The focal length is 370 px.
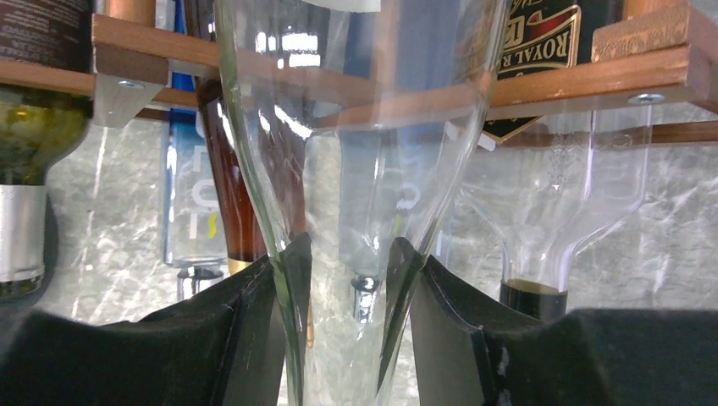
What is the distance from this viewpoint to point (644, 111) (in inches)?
5.95

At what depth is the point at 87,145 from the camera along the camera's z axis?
39.2 cm

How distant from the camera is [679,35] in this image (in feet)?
0.263

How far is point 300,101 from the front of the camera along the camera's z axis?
8.6 centimetres

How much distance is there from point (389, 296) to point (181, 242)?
212mm

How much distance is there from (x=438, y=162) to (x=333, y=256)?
1.42 inches

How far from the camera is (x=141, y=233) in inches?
15.12

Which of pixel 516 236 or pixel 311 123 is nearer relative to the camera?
pixel 311 123

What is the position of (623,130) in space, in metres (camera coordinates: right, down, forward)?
(0.103, -0.028, 0.145)

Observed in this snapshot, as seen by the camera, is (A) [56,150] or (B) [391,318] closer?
(B) [391,318]

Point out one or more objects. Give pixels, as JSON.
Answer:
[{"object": "clear bottle", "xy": [356, 127]}]

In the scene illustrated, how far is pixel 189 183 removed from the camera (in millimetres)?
260

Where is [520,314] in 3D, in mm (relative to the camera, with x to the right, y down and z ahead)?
(31, 23, 73)

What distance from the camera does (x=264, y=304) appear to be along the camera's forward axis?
96 millimetres

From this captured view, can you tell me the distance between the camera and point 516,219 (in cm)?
16.6

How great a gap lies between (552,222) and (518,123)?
4.5 centimetres

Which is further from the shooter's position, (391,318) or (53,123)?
(53,123)

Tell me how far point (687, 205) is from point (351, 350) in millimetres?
319
